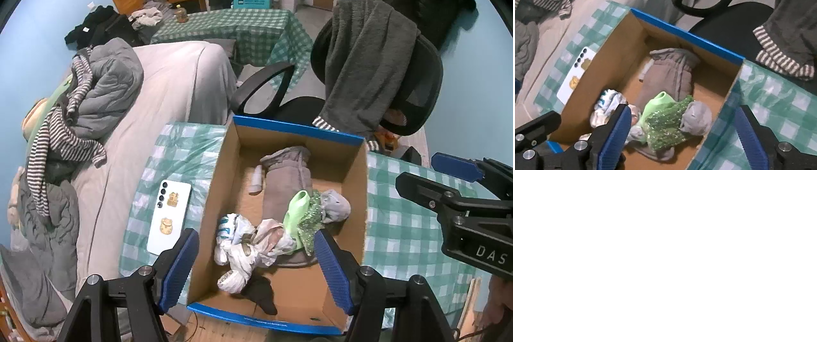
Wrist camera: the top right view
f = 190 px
Operator: Is the breadth of the grey sock located at (697, 118) smaller than 0.03 metres? Reply YES or NO.
Robot: NO
